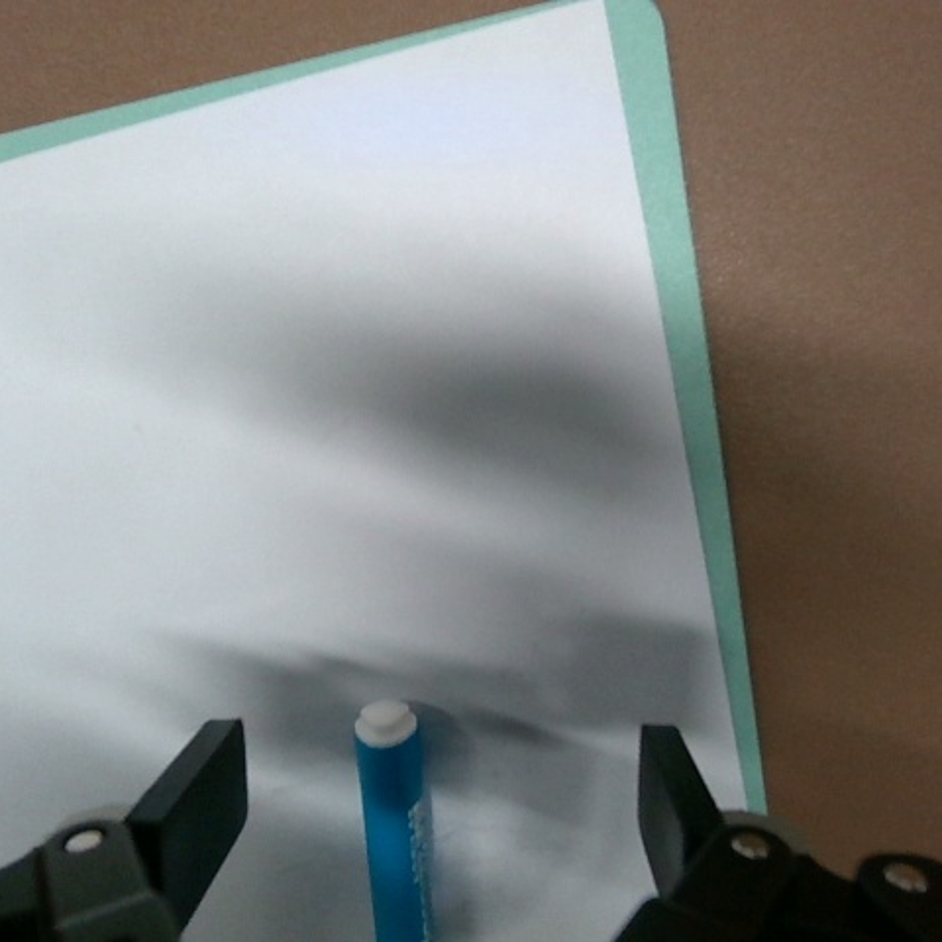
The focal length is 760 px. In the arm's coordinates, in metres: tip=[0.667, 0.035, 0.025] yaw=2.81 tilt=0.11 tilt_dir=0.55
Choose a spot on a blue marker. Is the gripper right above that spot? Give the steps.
Blue marker: at (387, 731)
Spot straight below the gripper: (463, 691)
Offset right in the picture ≈ -0.018 m
Offset up in the picture ≈ -0.006 m
Picture right, in the arm's axes = (cos(yaw), sin(yaw)) = (cos(2.81), sin(2.81)) = (-0.946, 0.326)
Picture up, in the arm's axes = (-sin(yaw), cos(yaw)) = (-0.326, -0.946)
Move = offset right × picture right + offset up × picture up = -0.018 × (-0.946, 0.326) + (-0.006) × (-0.326, -0.946) = (0.019, 0.000) m
Target = tip + move = (0.667, 0.035) + (0.019, 0.000) = (0.686, 0.035) m
Distance to move = √(0.019² + 0.000²) = 0.019 m
Lined up (within 0.02 m)? 0.019 < 0.02, so yes
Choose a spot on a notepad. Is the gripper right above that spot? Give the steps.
Notepad: at (291, 391)
Spot straight below the gripper: (463, 691)
Offset right in the picture ≈ -0.039 m
Offset up in the picture ≈ 0.076 m
Picture right, in the arm's axes = (cos(yaw), sin(yaw)) = (cos(2.81), sin(2.81)) = (-0.946, 0.326)
Picture up, in the arm's axes = (-sin(yaw), cos(yaw)) = (-0.326, -0.946)
Move = offset right × picture right + offset up × picture up = -0.039 × (-0.946, 0.326) + 0.076 × (-0.326, -0.946) = (0.012, -0.085) m
Target = tip + move = (0.667, 0.035) + (0.012, -0.085) = (0.679, -0.050) m
Distance to move = √(0.012² + (-0.085)²) = 0.086 m
Lined up (within 0.02 m)? 0.086 ≥ 0.02, so no
